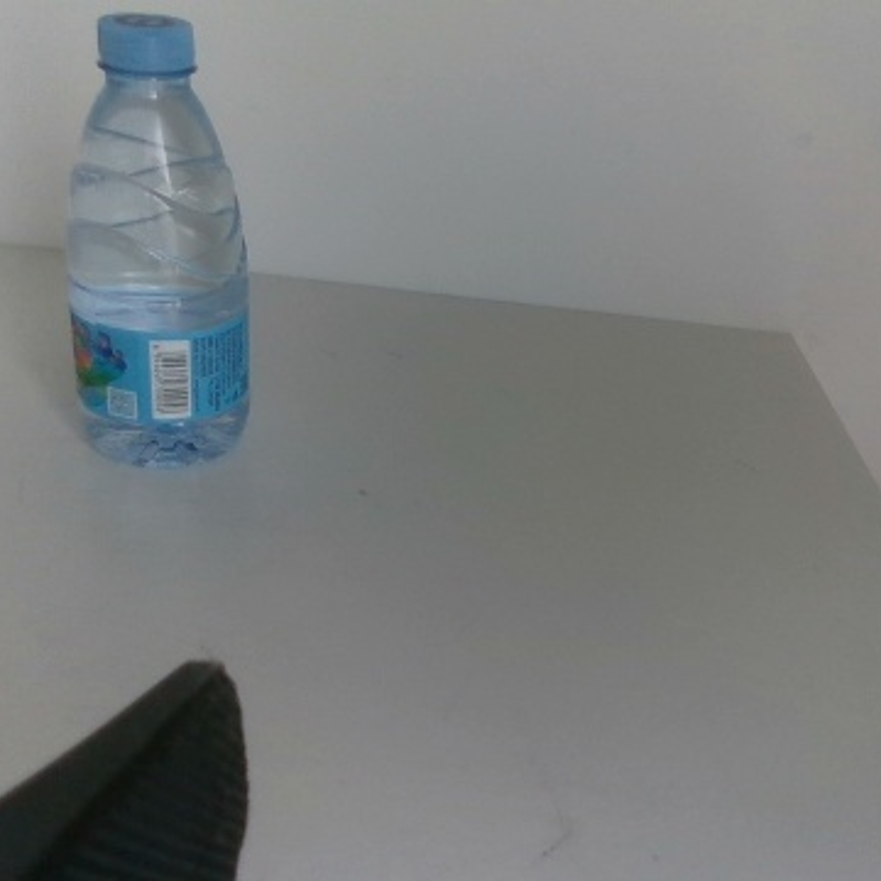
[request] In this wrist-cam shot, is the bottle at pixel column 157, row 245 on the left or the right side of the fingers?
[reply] Confirmed: left.
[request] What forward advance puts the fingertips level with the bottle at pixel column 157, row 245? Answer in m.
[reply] 0.302 metres in the pointing direction.
